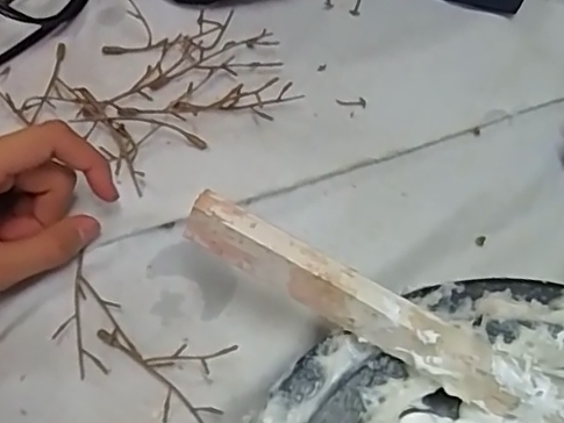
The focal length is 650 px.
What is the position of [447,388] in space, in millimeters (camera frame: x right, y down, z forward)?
(74, 79, 287)

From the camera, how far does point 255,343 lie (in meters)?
0.34

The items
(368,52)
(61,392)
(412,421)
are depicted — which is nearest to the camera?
(412,421)

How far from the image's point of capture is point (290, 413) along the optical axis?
29.3 cm

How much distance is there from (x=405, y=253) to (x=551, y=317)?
93 mm

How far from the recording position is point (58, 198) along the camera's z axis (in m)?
0.37

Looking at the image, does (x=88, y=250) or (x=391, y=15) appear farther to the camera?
(x=391, y=15)

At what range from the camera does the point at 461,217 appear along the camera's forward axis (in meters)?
0.37

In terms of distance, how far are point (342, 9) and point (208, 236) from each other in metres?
0.23

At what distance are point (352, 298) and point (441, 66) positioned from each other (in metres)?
0.20

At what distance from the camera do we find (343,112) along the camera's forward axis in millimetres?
406

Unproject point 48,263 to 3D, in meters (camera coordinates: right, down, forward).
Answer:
(-0.118, 0.026, 0.340)

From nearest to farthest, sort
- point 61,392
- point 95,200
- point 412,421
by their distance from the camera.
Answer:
point 412,421 < point 61,392 < point 95,200

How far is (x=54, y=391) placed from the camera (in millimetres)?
344

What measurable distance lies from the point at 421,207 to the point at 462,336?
118 millimetres

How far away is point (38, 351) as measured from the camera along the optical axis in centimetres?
35.3

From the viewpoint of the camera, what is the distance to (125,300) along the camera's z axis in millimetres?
364

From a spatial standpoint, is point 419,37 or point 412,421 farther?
point 419,37

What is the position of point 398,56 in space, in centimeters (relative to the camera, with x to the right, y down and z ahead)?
(7.7, -10.2, 42.3)

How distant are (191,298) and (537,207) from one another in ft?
0.68

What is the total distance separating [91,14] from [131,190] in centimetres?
15.4

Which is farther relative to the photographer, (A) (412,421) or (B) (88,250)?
(B) (88,250)

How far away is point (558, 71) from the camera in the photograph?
16.10 inches
